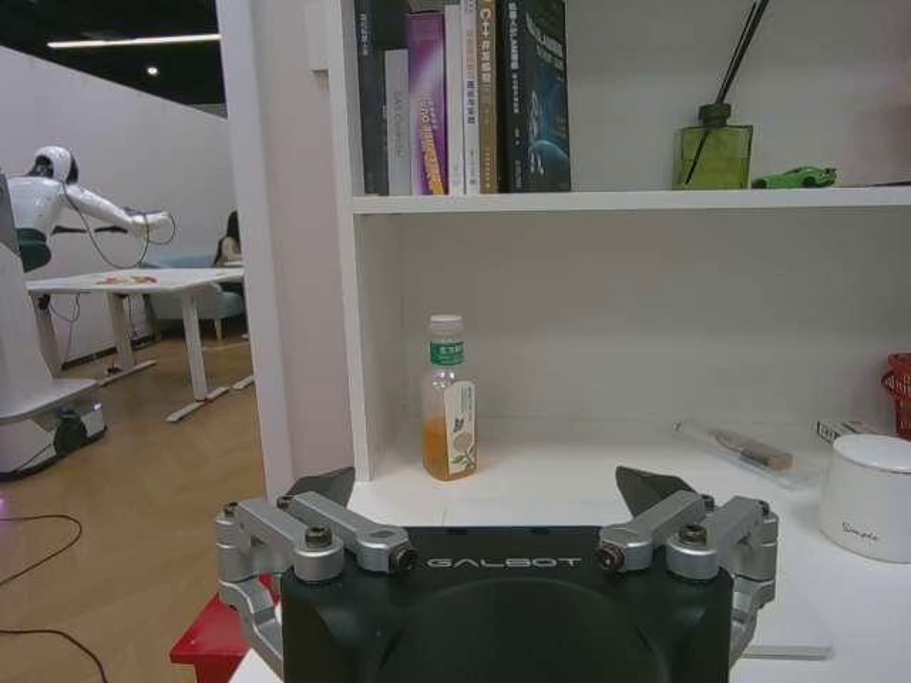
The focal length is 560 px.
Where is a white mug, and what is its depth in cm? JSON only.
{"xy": [871, 497], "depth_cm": 52.0}
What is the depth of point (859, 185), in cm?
77.4
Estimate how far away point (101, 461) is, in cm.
259.0
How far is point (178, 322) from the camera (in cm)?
511.9
